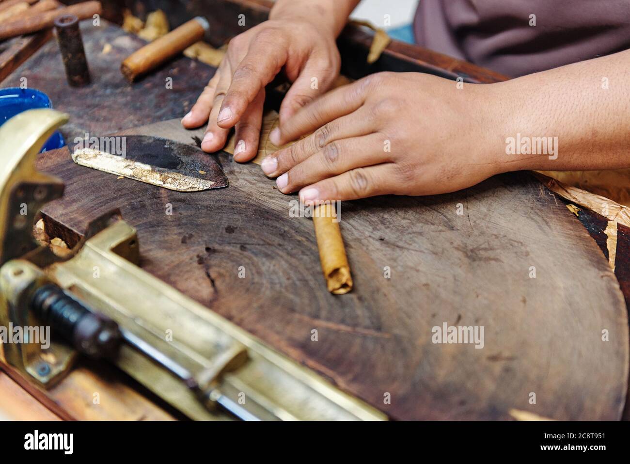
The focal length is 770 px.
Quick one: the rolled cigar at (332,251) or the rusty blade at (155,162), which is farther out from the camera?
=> The rusty blade.
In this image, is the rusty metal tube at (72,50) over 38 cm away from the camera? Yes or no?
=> Yes.
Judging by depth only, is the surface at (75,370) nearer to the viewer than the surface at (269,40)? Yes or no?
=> Yes.
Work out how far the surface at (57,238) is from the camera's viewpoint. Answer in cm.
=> Approx. 57.9 cm.
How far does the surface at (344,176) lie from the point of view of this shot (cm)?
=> Approx. 57.9 cm.
